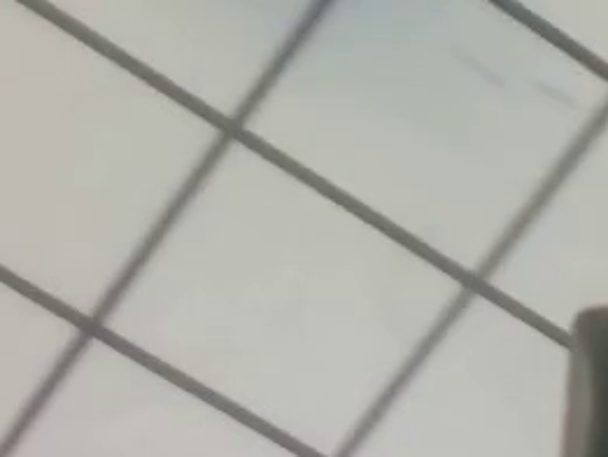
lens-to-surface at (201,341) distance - 23.8 centimetres
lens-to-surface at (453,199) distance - 23.3 centimetres
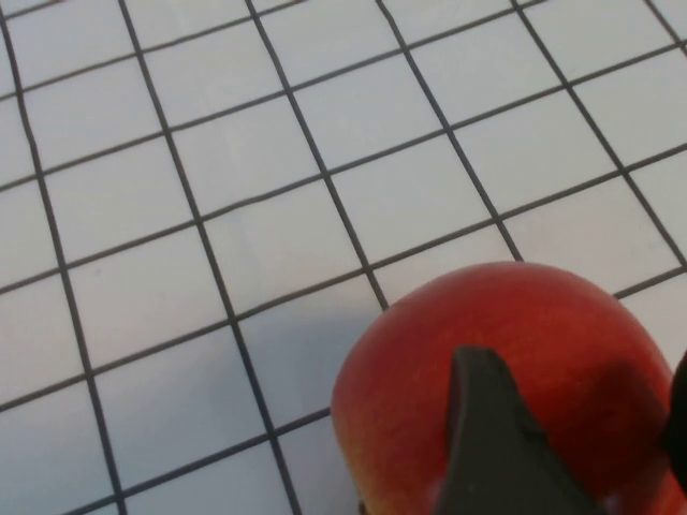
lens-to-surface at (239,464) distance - 19.9 centimetres
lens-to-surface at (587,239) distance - 21.3 centimetres
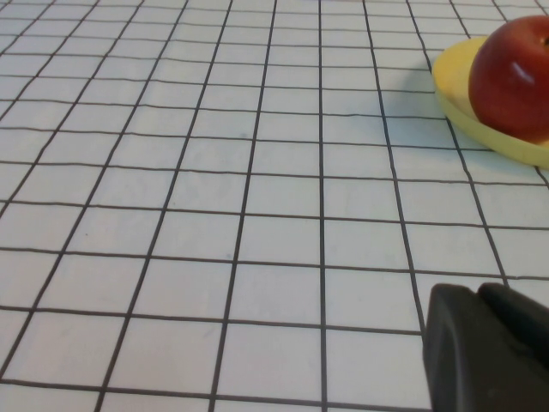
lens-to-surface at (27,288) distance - 27.8 centimetres
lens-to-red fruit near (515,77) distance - 32.0 centimetres
